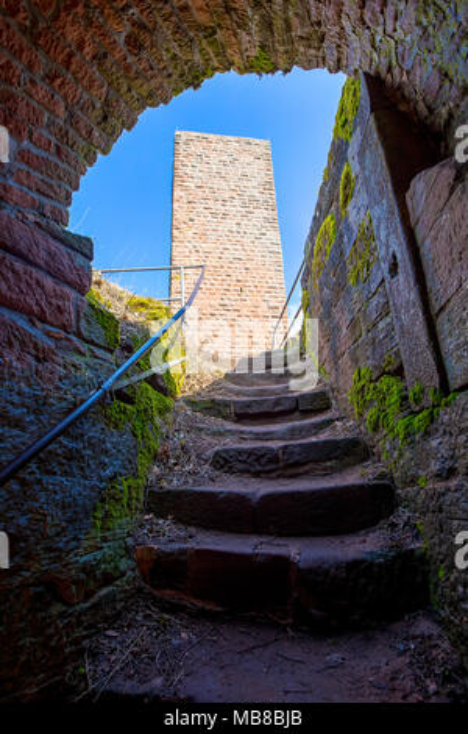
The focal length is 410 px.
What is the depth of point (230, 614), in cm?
203.9
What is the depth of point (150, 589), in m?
2.15
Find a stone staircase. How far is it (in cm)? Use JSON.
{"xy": [283, 517], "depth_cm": 235.3}
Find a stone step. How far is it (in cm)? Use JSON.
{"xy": [289, 575], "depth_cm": 200.0}
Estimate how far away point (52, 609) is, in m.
1.75
